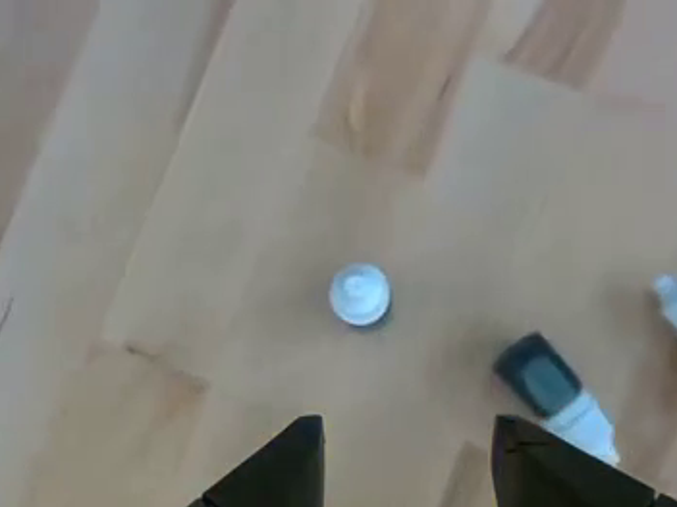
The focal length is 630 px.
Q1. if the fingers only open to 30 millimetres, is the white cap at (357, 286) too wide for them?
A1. no

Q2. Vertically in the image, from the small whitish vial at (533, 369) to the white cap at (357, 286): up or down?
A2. up

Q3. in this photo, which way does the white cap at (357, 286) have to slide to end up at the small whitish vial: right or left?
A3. right

